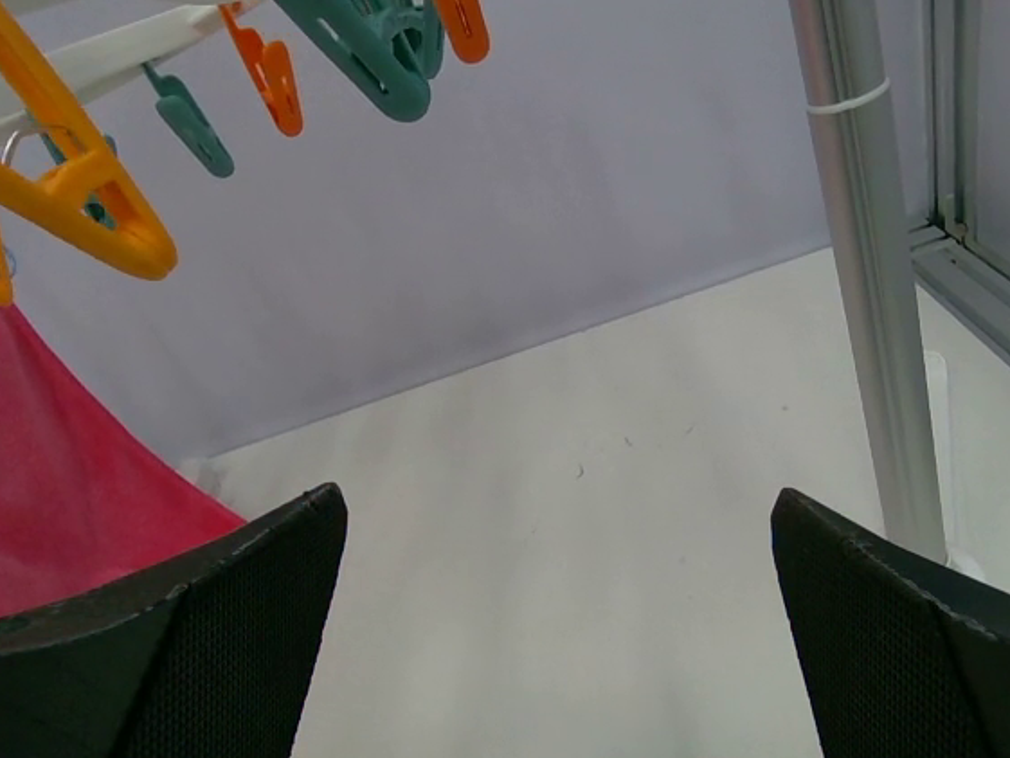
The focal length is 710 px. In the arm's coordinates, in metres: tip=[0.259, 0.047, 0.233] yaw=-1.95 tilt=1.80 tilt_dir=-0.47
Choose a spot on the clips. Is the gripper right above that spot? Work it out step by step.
Clips: pixel (90, 191)
Going straight down, the gripper lands: below the picture
Error right in the picture ≈ -0.078 m
Error up in the picture ≈ 0.043 m
Picture right, in the arm's axes = (cos(yaw), sin(yaw)) = (cos(-1.95), sin(-1.95)) = (-0.370, -0.929)
Picture up, in the arm's axes = (-sin(yaw), cos(yaw)) = (0.929, -0.370)
Move = error right × picture right + error up × picture up = -0.078 × (-0.370, -0.929) + 0.043 × (0.929, -0.370) = (0.069, 0.057) m
New position = tip + move = (0.259, 0.047) + (0.069, 0.057) = (0.328, 0.104) m
Distance to move = √(0.069² + 0.057²) = 0.089 m
Lined up (within 0.02 m)? 0.089 ≥ 0.02, so no
